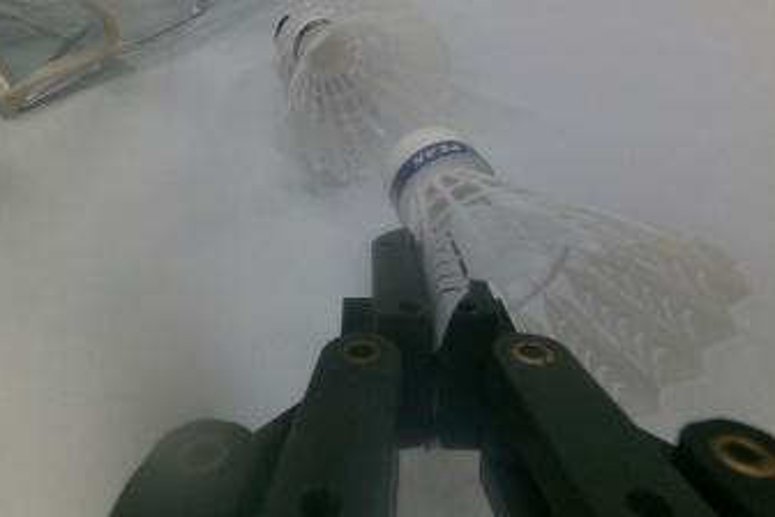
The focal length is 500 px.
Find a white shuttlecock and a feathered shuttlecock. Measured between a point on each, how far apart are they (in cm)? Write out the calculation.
White shuttlecock: at (603, 282), depth ≈ 10.8 cm
Feathered shuttlecock: at (363, 49), depth ≈ 21.1 cm
Offset in the image plane ≈ 10.4 cm
Depth offset = 21.1 - 10.8 = 10.3 cm
Straight-line distance = √(offset in the image plane² + depth offset²) = √(10.4² + 10.3²) = 14.6 cm
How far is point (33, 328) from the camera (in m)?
0.17
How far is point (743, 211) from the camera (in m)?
0.17
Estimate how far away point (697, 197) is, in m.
0.17
